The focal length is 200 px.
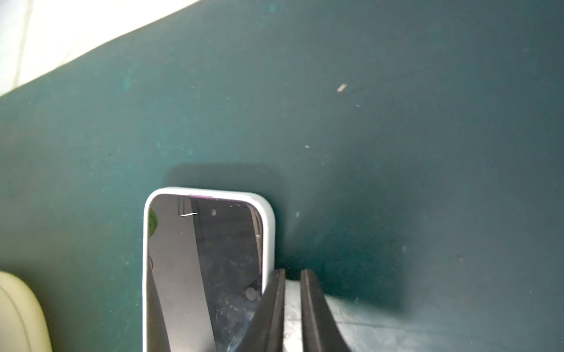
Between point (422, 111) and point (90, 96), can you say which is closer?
point (422, 111)

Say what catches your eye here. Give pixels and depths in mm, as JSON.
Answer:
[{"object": "white-cased phone", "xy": [208, 259], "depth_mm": 105}]

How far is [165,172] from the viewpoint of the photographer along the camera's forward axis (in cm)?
12.3

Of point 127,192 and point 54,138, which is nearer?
point 127,192

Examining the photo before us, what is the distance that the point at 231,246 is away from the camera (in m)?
0.101

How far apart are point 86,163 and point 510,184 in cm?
24.2

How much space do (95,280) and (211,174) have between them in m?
0.119

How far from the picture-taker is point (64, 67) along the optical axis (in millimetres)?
150

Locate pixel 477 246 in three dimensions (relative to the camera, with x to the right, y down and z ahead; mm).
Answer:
(77, 28, 80)

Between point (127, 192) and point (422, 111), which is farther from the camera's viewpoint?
point (127, 192)

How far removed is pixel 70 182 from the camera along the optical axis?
0.486 ft

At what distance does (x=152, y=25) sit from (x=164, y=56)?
0.022 m

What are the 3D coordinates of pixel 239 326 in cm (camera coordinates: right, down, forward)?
(-1.7, 5.0, 6.9)

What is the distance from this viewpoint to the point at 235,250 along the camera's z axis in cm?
10.1

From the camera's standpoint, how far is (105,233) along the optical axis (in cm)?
13.7

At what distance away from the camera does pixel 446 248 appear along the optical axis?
0.083 metres

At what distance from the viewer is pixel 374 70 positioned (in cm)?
9.0

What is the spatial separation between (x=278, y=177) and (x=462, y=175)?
8.0cm
